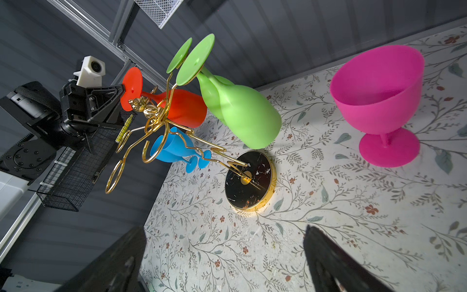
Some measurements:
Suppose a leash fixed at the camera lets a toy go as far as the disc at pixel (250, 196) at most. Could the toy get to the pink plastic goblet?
yes

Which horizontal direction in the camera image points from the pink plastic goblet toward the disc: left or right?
left

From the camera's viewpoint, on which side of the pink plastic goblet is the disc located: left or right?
left

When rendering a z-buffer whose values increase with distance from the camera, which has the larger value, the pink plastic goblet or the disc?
the disc

